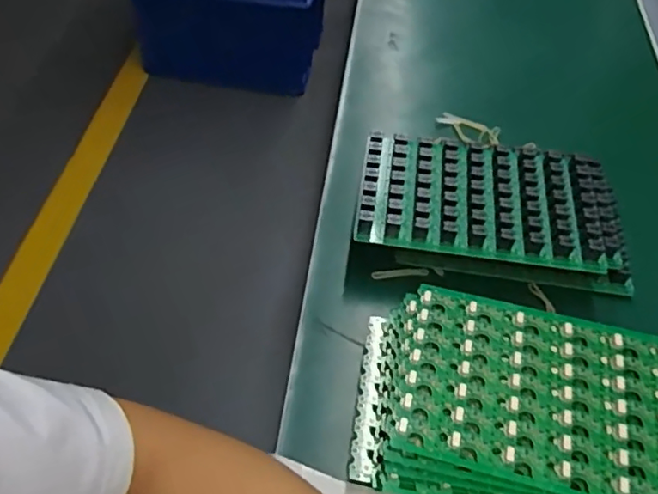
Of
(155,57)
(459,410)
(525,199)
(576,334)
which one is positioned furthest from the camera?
(155,57)

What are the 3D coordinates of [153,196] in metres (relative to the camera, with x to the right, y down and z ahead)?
(-0.580, -0.167, 1.864)

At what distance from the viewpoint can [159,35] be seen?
1688mm

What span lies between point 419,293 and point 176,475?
0.20 metres

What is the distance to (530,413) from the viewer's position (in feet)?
1.16

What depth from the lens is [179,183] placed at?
6.155ft

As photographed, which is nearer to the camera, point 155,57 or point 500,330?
point 500,330

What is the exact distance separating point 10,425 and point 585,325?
1.165 ft

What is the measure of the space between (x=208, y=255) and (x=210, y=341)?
0.936 feet

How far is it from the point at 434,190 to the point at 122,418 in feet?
0.97

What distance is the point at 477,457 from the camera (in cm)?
33.6

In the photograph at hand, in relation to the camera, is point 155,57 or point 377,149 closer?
point 377,149

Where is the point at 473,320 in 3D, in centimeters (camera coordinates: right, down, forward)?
(9.7, 5.0, 39.1)

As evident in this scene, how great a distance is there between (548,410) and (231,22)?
5.114 feet

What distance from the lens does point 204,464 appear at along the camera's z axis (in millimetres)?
325

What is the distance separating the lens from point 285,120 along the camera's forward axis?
180.6cm

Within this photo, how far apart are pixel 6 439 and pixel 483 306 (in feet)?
0.99

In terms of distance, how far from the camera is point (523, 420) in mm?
350

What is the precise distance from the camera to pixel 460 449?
0.34m

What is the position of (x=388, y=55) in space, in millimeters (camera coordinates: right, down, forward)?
(68, -220, 678)

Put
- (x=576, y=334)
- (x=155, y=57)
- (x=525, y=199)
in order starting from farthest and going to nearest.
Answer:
(x=155, y=57), (x=525, y=199), (x=576, y=334)

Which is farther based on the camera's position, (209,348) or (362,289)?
(209,348)

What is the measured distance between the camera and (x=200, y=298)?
1876 mm
